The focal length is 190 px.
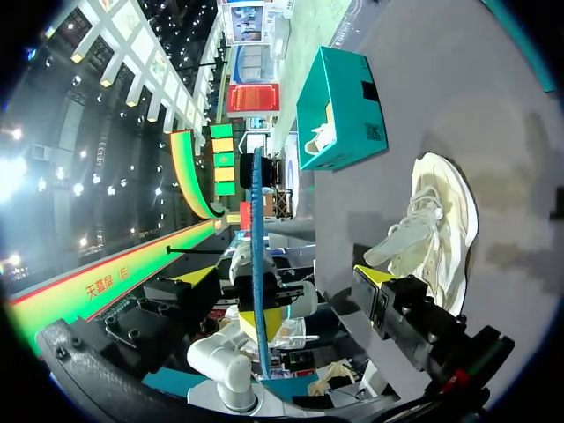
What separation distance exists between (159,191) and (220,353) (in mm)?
7125

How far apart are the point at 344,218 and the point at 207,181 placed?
24.677 ft

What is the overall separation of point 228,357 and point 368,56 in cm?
92.5

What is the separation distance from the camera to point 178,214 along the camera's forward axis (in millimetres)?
7062

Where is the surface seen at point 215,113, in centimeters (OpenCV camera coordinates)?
(-309.5, -392.4, 713.7)

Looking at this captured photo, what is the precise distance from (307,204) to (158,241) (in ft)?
17.750

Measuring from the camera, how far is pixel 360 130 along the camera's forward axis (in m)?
0.370

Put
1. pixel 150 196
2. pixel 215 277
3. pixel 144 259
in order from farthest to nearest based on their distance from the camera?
1. pixel 150 196
2. pixel 144 259
3. pixel 215 277

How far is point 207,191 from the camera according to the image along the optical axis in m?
7.340

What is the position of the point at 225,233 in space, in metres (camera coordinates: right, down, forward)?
(-2.700, 1.357, 7.931)

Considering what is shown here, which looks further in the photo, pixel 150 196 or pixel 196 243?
pixel 196 243

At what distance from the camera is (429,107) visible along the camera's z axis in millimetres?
231

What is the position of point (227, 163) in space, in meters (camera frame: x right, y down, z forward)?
(-2.346, -1.578, 7.186)

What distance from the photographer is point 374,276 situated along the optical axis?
86 millimetres

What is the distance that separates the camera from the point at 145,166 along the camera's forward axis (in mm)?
4949

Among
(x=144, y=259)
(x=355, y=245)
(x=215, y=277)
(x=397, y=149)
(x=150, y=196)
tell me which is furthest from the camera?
(x=150, y=196)

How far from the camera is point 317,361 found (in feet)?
9.437

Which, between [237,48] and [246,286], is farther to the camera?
[237,48]

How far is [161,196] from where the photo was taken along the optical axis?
19.635ft

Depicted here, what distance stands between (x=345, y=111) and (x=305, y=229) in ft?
10.306

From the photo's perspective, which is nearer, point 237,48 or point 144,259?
point 144,259

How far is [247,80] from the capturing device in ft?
20.841

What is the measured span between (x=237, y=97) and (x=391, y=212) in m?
7.719
